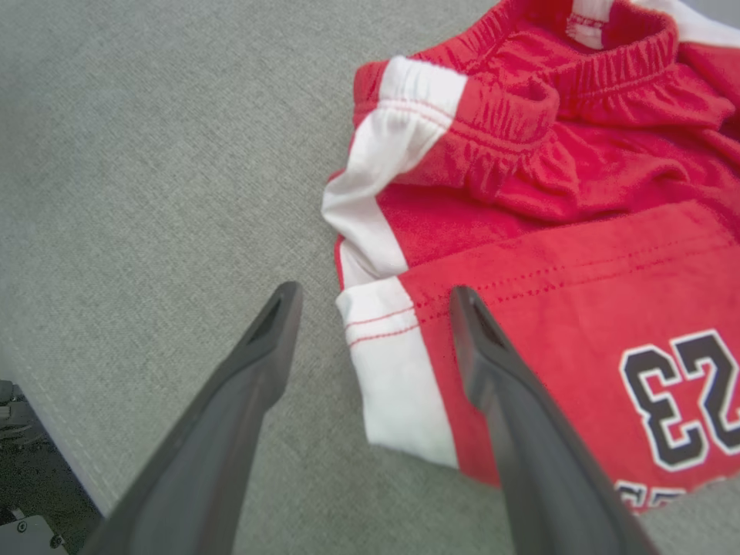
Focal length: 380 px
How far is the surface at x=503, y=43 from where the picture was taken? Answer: Approx. 18.3 cm.
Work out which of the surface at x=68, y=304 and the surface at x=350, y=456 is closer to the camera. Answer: The surface at x=350, y=456.
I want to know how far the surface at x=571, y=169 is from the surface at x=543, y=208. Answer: Approx. 1.8 cm.
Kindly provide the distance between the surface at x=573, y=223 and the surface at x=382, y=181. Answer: Approx. 7.2 cm.
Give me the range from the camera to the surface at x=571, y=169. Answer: Approx. 13.2 cm.
